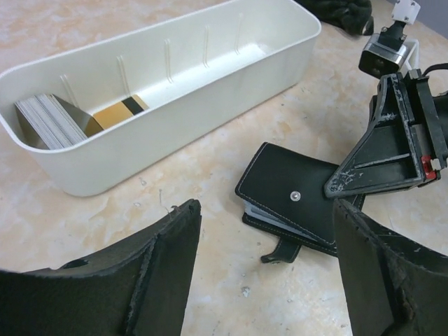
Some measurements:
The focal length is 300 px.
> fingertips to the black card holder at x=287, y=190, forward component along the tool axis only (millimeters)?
79 mm
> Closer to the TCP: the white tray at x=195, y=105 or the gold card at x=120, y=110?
the white tray
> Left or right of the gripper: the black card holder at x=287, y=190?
right
